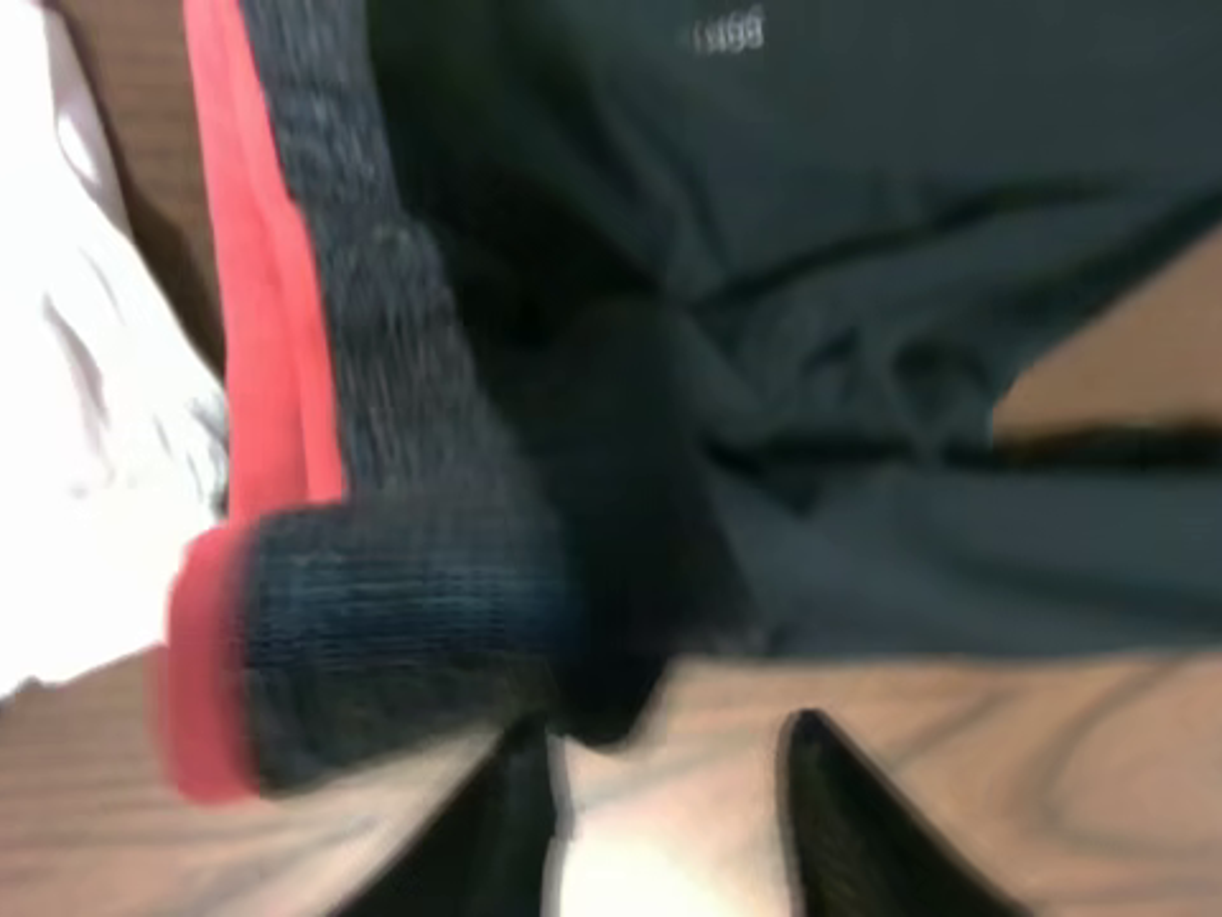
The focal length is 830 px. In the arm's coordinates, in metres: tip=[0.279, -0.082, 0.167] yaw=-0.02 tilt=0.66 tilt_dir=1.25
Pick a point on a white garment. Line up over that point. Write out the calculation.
White garment: at (36, 393)
Spot straight below the gripper: (541, 652)
Error right in the image ≈ -0.131 m
Error up in the image ≈ 0.065 m
Image right, in the arm's axes = (cos(yaw), sin(yaw)) = (cos(-0.02), sin(-0.02)) = (1.000, -0.020)
Image up, in the arm's axes = (-sin(yaw), cos(yaw)) = (0.020, 1.000)
Move = error right × image right + error up × image up = -0.131 × (1.000, -0.020) + 0.065 × (0.020, 1.000) = (-0.130, 0.068) m
Goal = tip + move = (0.279, -0.082) + (-0.130, 0.068) = (0.149, -0.014) m
Length of the move = √((-0.130)² + 0.068²) = 0.147 m
Lined up before the move (within 0.02 m)? 0.147 ≥ 0.02, so no
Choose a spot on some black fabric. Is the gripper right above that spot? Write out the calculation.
Black fabric: at (874, 189)
Spot straight below the gripper: (541, 652)
Error right in the image ≈ 0.114 m
Error up in the image ≈ 0.168 m
Image right, in the arm's axes = (cos(yaw), sin(yaw)) = (cos(-0.02), sin(-0.02)) = (1.000, -0.020)
Image up, in the arm's axes = (-sin(yaw), cos(yaw)) = (0.020, 1.000)
Move = error right × image right + error up × image up = 0.114 × (1.000, -0.020) + 0.168 × (0.020, 1.000) = (0.117, 0.166) m
Goal = tip + move = (0.279, -0.082) + (0.117, 0.166) = (0.396, 0.084) m
Length of the move = √(0.117² + 0.166²) = 0.203 m
Lined up (within 0.02 m)? 0.203 ≥ 0.02, so no
